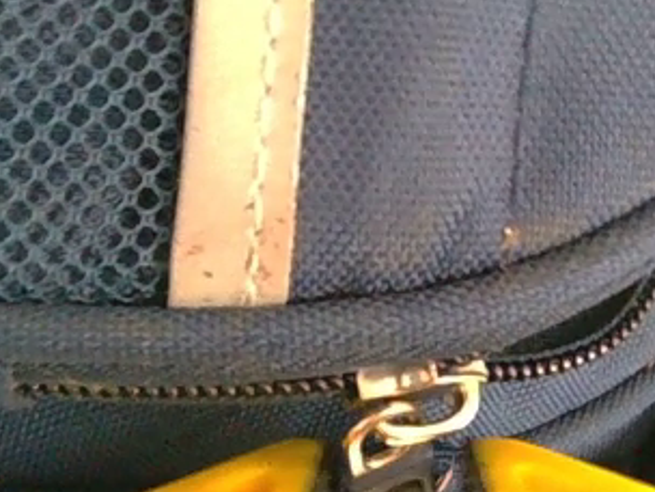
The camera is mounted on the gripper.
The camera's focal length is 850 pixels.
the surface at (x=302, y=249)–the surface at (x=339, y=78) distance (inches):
0.6
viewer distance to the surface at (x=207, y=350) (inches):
2.8
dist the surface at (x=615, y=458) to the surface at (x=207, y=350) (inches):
2.7
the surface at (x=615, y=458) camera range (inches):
4.5
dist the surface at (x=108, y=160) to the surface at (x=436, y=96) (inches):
1.1
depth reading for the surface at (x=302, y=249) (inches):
2.9
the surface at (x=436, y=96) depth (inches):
2.8
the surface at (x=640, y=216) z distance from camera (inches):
3.2
